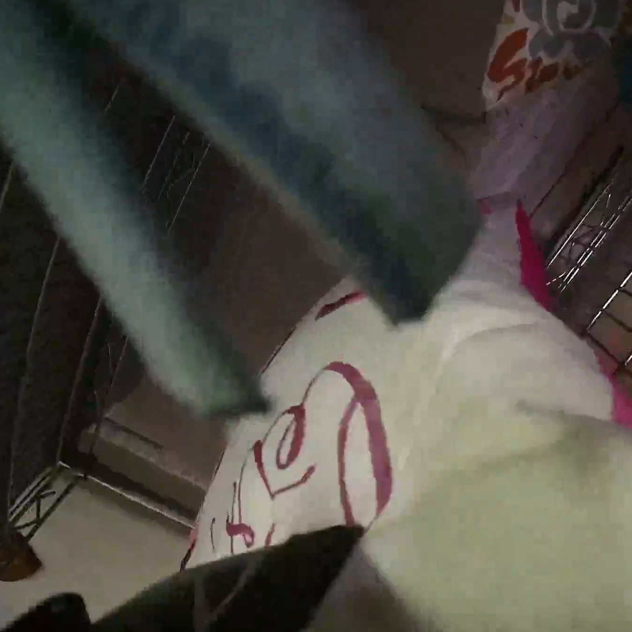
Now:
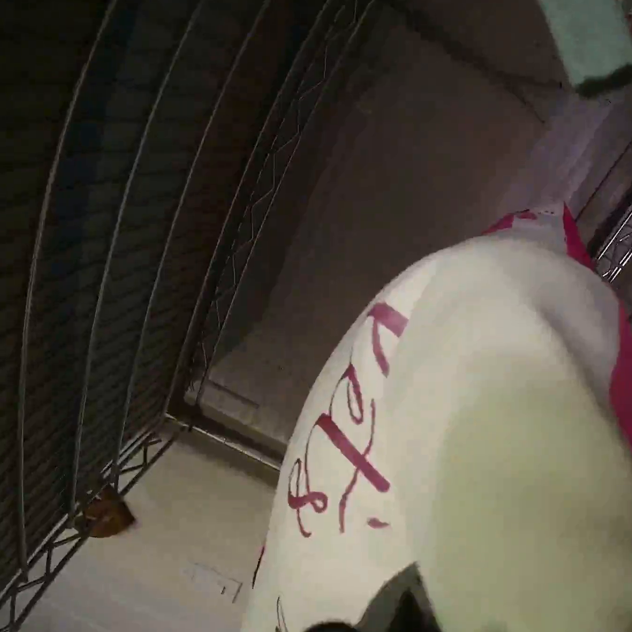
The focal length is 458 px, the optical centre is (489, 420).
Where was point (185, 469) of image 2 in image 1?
[90, 513]
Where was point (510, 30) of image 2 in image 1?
[432, 58]
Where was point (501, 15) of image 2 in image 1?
[423, 42]
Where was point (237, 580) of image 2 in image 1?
hidden
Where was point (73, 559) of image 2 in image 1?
out of view
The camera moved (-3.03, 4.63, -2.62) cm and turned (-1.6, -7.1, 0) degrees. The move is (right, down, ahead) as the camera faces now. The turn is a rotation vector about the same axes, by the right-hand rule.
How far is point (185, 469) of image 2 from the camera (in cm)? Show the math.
In image 1: (90, 513)
Lens distortion: too large to triangulate
Depth by eye ~ 70.9 cm
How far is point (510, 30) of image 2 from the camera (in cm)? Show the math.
In image 1: (432, 58)
Lens distortion: too large to triangulate
Depth by eye ~ 48.6 cm
